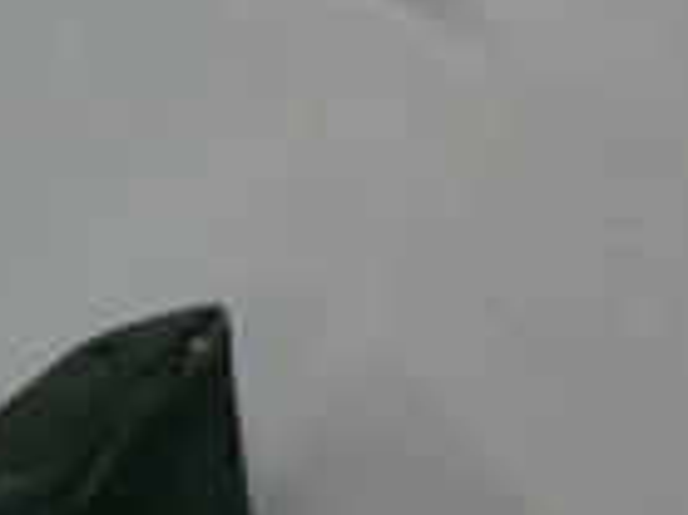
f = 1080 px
Input: distance camera the spot at (626, 259)
Measure in centimetres. Return JSON.
Output: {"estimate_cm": 11}
Input: How far away from the viewer does the spot at (348, 126) sit? Measure in centimetres. Return JSON.
Output: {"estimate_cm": 13}
Input: Depth of the spot at (32, 47) from the viewer? Measure in centimetres. Return JSON.
Output: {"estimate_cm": 14}
Input: Say whether the spot at (522, 314) is located less than 20cm from the camera that shot this. Return JSON.
Output: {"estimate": true}
Input: At what distance from the camera does the spot at (517, 279) appear? Measure in centimetres. Return JSON.
Output: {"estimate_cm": 11}
Input: What's the z-distance of the spot at (512, 458) from the camera? Measure in centimetres. Return JSON.
Output: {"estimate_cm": 10}
Input: What's the z-distance of the spot at (685, 403) from the camera? Measure in centimetres. Return JSON.
Output: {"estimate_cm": 10}
Input: What's the distance between the spot at (32, 47) and the spot at (517, 279)? Measure in centimetres. Return JSON.
Output: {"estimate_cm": 7}
